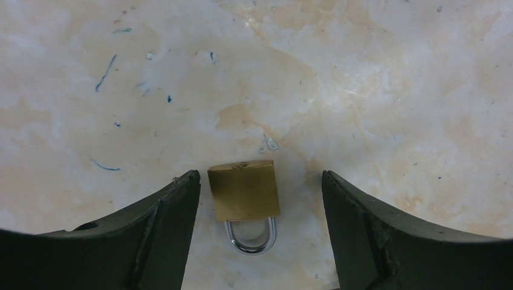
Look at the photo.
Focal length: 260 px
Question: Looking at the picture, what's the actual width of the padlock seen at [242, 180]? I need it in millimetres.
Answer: 37

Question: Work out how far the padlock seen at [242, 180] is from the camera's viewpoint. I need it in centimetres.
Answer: 14

